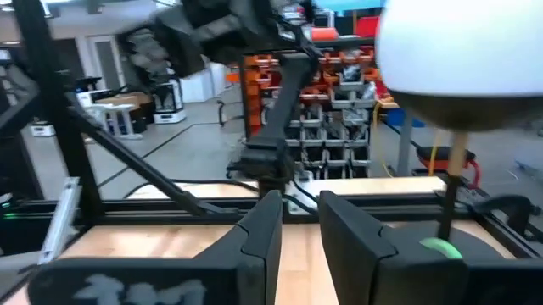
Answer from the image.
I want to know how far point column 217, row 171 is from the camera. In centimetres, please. Point column 217, row 171 sits about 284.6 centimetres away.
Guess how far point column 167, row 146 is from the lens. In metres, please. I'd estimate 3.837 metres.
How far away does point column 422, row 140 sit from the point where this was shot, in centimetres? 281.9 centimetres.
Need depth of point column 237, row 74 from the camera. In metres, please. Around 2.439 metres.
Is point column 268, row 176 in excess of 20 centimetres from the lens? Yes
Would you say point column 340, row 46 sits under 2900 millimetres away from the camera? Yes
